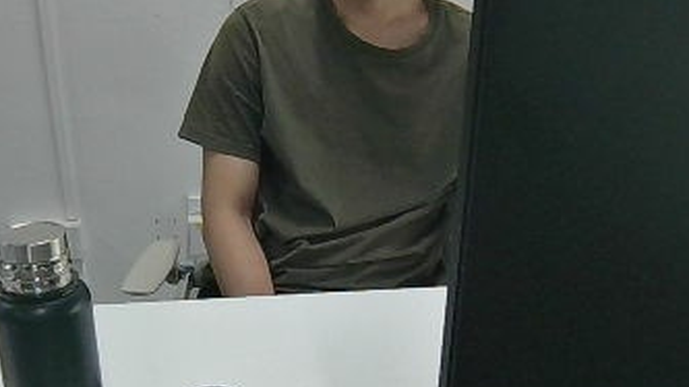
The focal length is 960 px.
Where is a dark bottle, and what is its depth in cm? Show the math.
Position in the image: (44, 301)
Edge pixels: (2, 379), (97, 363)
Span in pixels = √((97 − 2)² + (379 − 363)²) = 96 px
True span ≈ 6.9 cm
Depth = focal length × true span ÷ span in pixels = 960 × 6.9 ÷ 96 = 69.0 cm
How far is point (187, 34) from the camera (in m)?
2.15
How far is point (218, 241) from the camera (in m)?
1.36
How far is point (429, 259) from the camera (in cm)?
144.7
